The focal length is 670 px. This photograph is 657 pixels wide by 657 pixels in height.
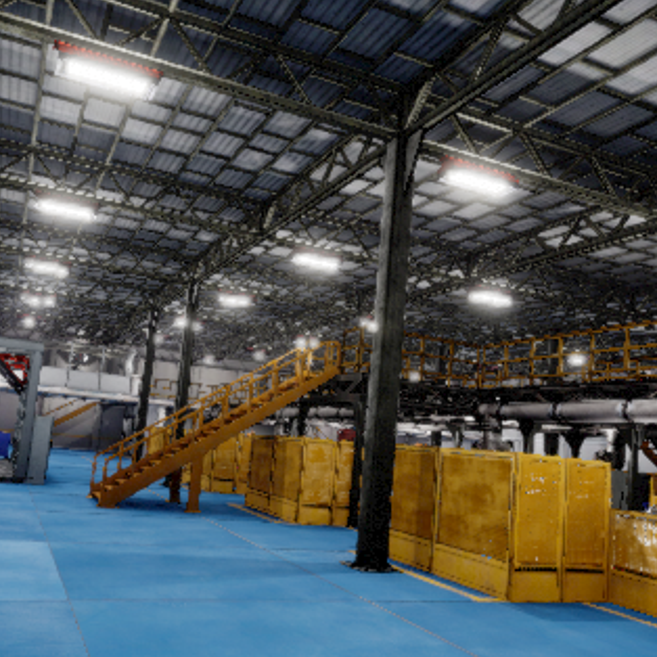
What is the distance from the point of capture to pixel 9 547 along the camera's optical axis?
10.2m

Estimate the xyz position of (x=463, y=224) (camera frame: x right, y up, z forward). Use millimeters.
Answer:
(3999, 3071, 20878)

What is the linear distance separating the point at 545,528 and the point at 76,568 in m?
7.20

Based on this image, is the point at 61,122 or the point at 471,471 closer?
the point at 471,471

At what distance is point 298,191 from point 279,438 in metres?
6.96

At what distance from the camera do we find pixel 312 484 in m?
17.7

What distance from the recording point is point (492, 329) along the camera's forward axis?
120ft

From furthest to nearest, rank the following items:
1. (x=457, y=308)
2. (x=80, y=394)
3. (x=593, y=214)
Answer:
(x=80, y=394) > (x=457, y=308) > (x=593, y=214)

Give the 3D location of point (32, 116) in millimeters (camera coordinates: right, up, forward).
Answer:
(-7102, 5019, 15659)

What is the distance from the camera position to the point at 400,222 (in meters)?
12.8

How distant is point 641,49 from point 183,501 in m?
16.2

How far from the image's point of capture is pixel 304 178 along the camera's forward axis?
58.4 ft

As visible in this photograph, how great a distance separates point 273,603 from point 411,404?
11.1m

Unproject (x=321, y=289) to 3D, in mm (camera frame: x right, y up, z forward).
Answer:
(-458, 1683, 30950)

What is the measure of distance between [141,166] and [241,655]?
48.3ft

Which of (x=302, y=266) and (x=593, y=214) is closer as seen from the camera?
(x=593, y=214)

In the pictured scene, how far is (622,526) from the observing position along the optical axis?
11.2 metres

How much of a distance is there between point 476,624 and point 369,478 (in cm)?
377

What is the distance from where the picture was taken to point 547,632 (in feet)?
28.1

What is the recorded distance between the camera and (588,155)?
15654mm

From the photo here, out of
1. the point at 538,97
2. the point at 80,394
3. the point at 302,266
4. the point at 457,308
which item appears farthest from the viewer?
the point at 80,394

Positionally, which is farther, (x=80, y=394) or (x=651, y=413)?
(x=80, y=394)

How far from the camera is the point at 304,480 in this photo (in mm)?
17607
